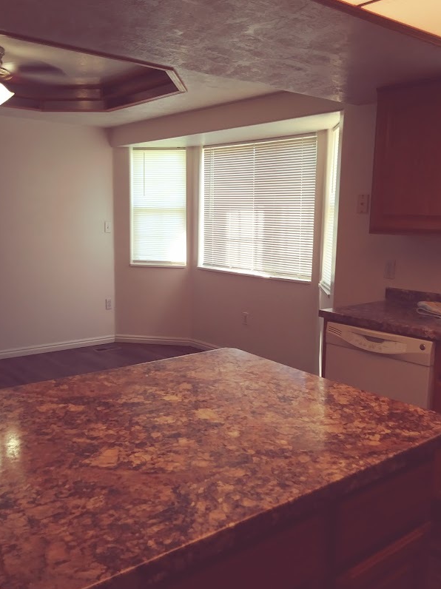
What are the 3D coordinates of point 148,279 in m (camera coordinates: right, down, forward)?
(-0.80, -0.17, 5.93)

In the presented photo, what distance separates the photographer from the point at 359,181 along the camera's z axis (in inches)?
143

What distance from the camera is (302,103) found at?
157 inches

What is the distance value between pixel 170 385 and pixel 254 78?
2145 millimetres

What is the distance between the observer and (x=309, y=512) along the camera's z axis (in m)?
1.00

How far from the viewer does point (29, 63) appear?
3.88m

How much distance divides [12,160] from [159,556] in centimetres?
511

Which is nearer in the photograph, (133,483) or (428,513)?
(133,483)

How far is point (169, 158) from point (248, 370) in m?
4.49

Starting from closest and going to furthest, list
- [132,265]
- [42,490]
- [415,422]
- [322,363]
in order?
[42,490] → [415,422] → [322,363] → [132,265]

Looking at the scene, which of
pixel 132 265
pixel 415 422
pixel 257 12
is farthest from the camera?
pixel 132 265

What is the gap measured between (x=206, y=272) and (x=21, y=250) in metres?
1.90

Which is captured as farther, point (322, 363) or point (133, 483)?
point (322, 363)

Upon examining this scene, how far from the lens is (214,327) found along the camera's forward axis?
567cm

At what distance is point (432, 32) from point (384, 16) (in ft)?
1.07

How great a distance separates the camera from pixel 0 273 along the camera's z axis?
5218 mm

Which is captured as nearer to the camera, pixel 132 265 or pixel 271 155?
pixel 271 155

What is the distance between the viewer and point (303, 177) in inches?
186

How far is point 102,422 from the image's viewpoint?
1.22 metres

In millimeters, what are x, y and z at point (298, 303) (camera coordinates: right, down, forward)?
(700, 84, 4816)

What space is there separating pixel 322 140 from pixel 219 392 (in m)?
3.57

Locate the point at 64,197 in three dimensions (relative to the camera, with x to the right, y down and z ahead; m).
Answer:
(-1.62, -1.01, 5.53)

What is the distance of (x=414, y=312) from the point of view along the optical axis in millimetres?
3113
